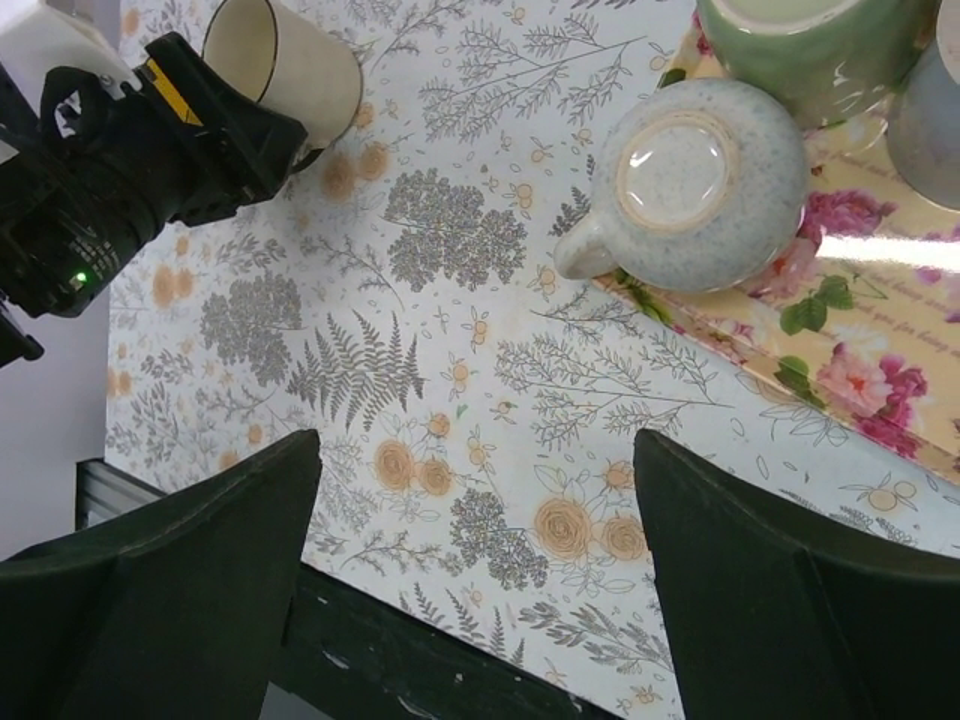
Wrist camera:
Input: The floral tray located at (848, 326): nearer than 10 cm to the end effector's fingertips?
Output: No
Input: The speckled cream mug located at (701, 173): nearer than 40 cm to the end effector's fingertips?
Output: Yes
